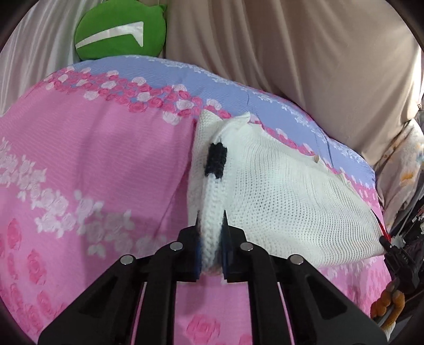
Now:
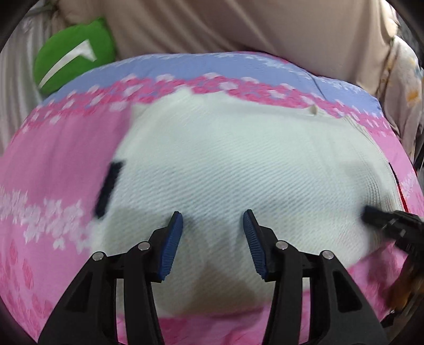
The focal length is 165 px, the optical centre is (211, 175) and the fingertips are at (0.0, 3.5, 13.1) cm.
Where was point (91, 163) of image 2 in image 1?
[144, 174]
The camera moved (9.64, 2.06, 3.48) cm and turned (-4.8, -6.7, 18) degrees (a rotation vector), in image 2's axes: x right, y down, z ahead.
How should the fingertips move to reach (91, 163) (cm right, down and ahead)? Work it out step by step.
In image 1: (144, 174)
Lens distortion: too large to triangulate
Depth ≈ 17.8 cm
Right of the camera ≈ -15.9 cm
Down from the camera ≈ -1.7 cm
From the fingertips = (right, down, depth) - fingertips = (-15.9, -1.7, 17.8) - (0.0, 3.5, 13.1) = (-15.9, -5.2, 4.7) cm
Between the fingers? no
